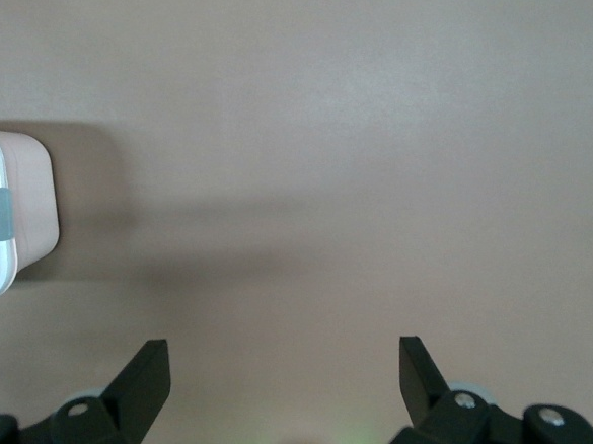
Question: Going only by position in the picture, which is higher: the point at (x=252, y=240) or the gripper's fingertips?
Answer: The point at (x=252, y=240) is higher in the picture.

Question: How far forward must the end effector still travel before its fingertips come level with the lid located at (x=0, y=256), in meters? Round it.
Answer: Roughly 0.27 meters ahead of the tips.

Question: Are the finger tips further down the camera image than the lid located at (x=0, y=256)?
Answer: Yes.

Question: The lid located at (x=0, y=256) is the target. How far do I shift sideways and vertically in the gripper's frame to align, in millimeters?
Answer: Move 332 millimeters to the left and 32 millimeters down.

